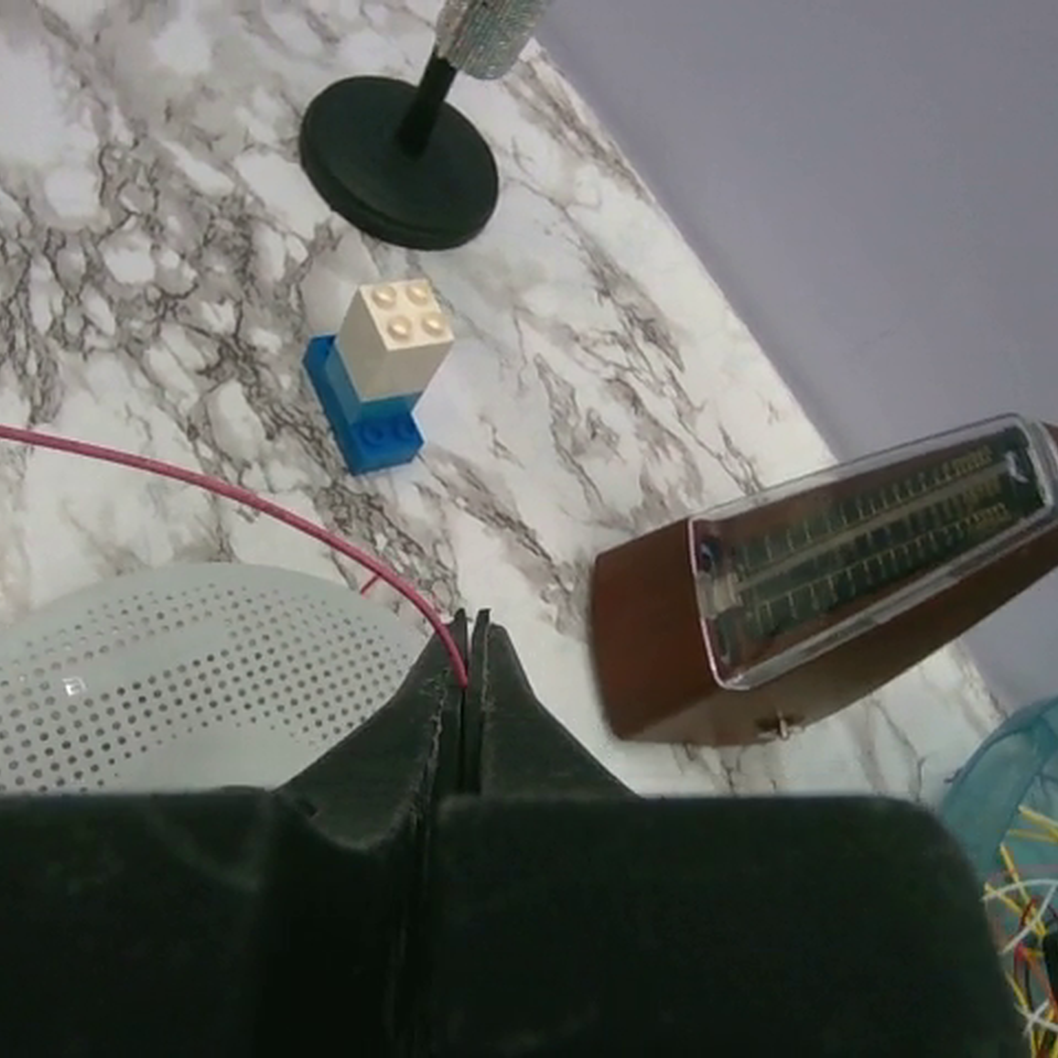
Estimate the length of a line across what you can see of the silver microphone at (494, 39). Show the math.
Actual size ≈ 3.9 cm
Opposite edges: (439, 39), (527, 39)
Size in the image = 527 - 439 = 88 px
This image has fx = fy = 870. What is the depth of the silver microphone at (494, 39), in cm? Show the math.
Distance = focal length * actual size / size in the image = 870 * 3.9 / 88 = 38.6 cm
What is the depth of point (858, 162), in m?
0.484
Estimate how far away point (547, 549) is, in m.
0.426
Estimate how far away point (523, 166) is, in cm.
54.0
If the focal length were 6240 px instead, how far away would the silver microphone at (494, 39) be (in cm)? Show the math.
Distance = focal length * actual size / size in the image = 6240 * 3.9 / 88 = 276.5 cm
